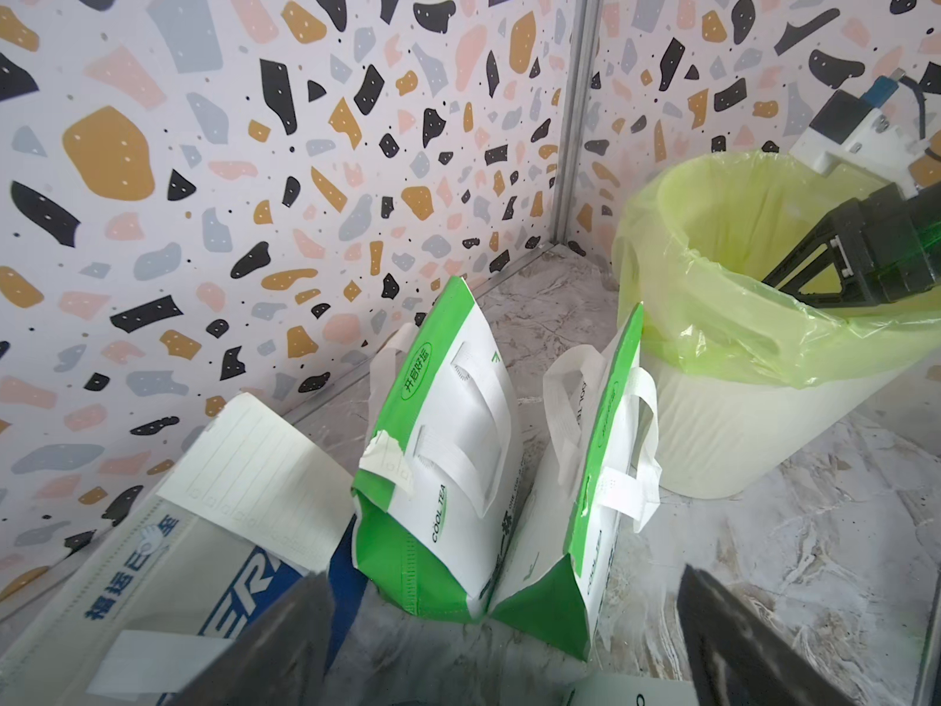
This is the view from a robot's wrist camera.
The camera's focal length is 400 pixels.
Lining my fingers up with the torn scrap at column 387, row 458 takes a sideways move of 71 mm to the left.
The rearmost green-and-white bag at column 462, row 464 lies at roughly 327 mm from the camera.
Along where the gripper points, the separation between its tips and the torn scrap at column 387, row 458 is 125 mm.
The remaining forward travel before the fingers are even with the blue-and-white bag at column 133, row 586 is 74 mm.
To bring the tool in line with the blue-and-white bag at column 133, row 586, nudge it left.
The sideways correction needed to align the end effector with the rearmost green-and-white bag at column 462, row 464 is 37 mm to the left.
